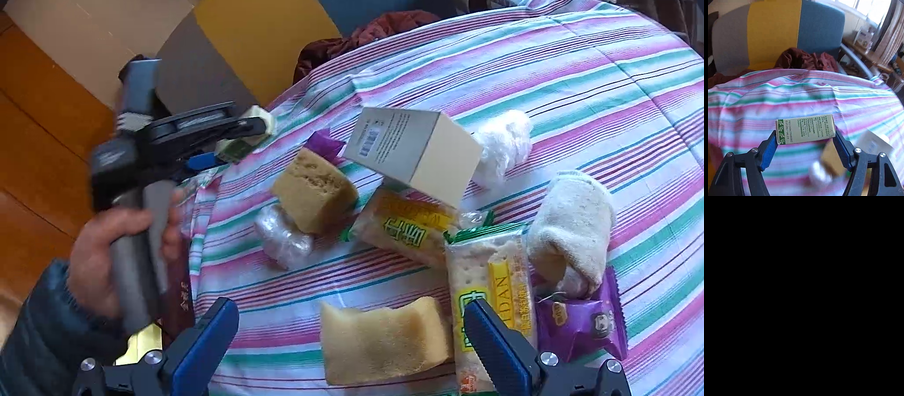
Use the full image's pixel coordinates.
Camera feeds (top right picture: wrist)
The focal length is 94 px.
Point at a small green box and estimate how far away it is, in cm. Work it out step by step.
Location: (806, 129)
Endpoints: (804, 117), (806, 142)
Apparent span = √((806 − 804)² + (142 − 117)²) = 25 px
Actual span ≈ 2.7 cm
Depth = focal length × actual span ÷ apparent span = 94 × 2.7 ÷ 25 = 10.2 cm
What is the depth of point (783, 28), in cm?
46.8
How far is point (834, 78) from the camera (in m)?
0.32
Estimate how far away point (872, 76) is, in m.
0.47
